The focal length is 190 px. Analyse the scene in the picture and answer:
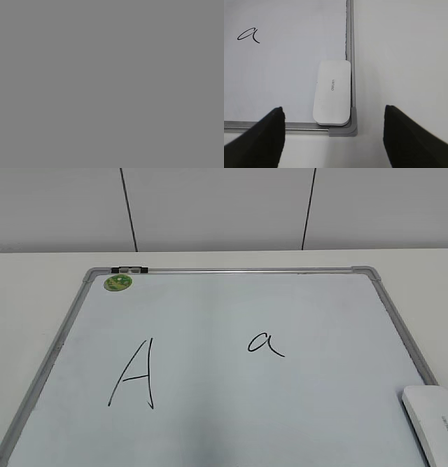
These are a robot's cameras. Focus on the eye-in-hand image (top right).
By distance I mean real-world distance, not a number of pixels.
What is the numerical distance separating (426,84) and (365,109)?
13.3 cm

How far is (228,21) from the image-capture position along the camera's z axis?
50.7 centimetres

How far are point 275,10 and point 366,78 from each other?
0.324m

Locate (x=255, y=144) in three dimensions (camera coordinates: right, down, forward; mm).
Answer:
(-33, 25, 82)

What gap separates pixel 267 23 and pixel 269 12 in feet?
0.155

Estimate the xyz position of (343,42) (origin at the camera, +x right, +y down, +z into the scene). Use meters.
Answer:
(0.016, -0.093, 0.437)

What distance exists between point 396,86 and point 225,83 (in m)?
0.338

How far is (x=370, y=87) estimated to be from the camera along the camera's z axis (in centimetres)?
38.0

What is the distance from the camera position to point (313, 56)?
0.425m

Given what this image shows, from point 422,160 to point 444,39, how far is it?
44.8 cm

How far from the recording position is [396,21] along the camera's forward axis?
487 millimetres

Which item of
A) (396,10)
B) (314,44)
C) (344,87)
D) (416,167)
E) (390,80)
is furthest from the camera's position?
(396,10)

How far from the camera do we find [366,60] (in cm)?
41.9

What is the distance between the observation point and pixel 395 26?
0.476m

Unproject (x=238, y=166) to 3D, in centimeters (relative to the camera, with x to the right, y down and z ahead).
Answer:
(-3.3, 2.8, 6.7)

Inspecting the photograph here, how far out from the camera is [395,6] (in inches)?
20.48

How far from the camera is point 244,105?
1.190 feet

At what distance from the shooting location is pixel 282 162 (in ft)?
1.019

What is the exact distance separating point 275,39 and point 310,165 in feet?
0.974

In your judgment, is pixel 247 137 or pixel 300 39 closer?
pixel 247 137

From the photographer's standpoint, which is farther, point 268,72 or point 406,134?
point 268,72

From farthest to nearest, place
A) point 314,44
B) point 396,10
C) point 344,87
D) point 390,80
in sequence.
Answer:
point 396,10 > point 314,44 > point 390,80 > point 344,87

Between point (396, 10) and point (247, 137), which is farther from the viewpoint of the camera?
point (396, 10)
